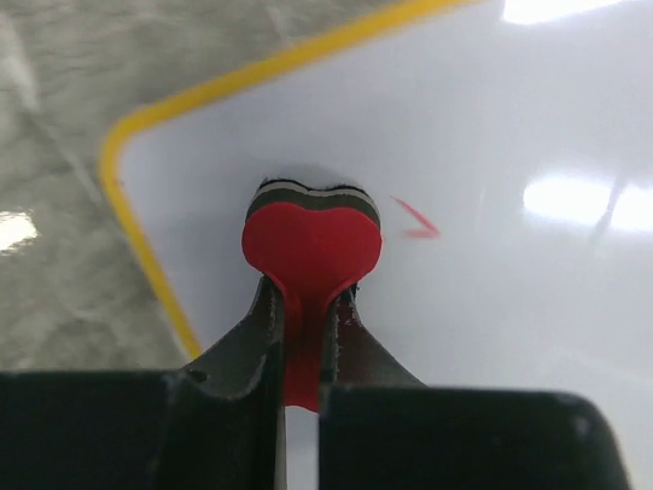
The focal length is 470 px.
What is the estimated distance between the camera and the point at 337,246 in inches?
4.73

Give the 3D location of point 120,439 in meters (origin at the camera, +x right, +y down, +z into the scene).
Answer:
(-0.014, 0.013, 0.032)

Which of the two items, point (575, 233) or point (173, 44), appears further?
point (173, 44)

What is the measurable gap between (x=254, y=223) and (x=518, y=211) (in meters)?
0.083

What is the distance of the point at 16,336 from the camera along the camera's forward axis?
16.7 cm

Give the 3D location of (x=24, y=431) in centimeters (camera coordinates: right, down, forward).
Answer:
(-2.0, 1.3, 3.2)

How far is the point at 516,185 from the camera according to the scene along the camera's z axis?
0.143 meters

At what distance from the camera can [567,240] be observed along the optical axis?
0.149 m

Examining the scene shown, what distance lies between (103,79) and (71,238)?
59 mm

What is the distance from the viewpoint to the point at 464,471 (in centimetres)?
3.1

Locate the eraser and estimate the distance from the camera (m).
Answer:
(313, 245), 0.120 m

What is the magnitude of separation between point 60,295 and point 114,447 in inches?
6.39

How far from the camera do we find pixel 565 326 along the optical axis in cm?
16.1

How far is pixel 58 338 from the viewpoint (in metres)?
0.173

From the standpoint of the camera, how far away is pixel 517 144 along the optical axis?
0.456 feet

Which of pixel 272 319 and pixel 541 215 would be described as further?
pixel 541 215
